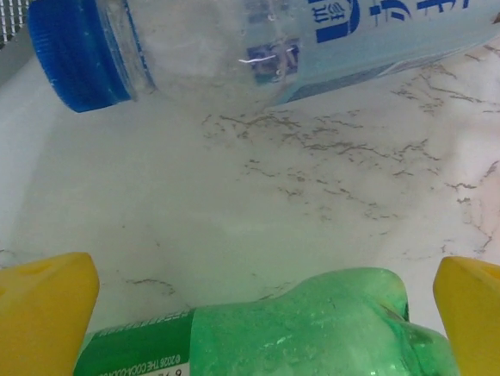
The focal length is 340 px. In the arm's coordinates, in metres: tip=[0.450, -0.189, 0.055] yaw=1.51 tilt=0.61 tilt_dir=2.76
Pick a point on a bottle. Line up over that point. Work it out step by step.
Bottle: at (224, 35)
Where the gripper would land: (243, 247)
Offset right in the picture ~ -0.014 m
Offset up in the picture ~ 0.063 m
Picture right, in the arm's axes = (cos(yaw), sin(yaw)) = (cos(1.51), sin(1.51)) = (0.061, 0.998)
Picture up, in the arm's axes = (-sin(yaw), cos(yaw)) = (-0.998, 0.061)
Move = offset right * picture right + offset up * picture up = -0.014 * (0.061, 0.998) + 0.063 * (-0.998, 0.061) = (-0.064, -0.010) m
Goal = tip + move = (0.450, -0.189) + (-0.064, -0.010) = (0.386, -0.199) m
Distance to move = sqrt((-0.064)**2 + (-0.010)**2) = 0.065 m
Lined up already (within 0.02 m)? 0.065 >= 0.02, so no
